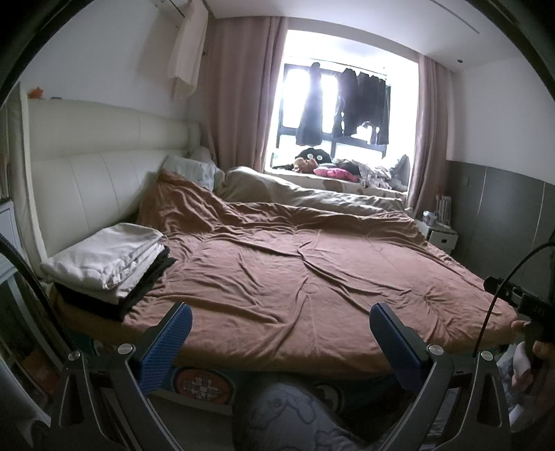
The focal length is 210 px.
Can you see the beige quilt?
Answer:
yes
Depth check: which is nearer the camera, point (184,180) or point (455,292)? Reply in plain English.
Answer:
Point (455,292), I think.
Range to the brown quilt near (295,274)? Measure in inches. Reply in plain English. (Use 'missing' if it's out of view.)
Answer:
Estimated at 26.1 inches.
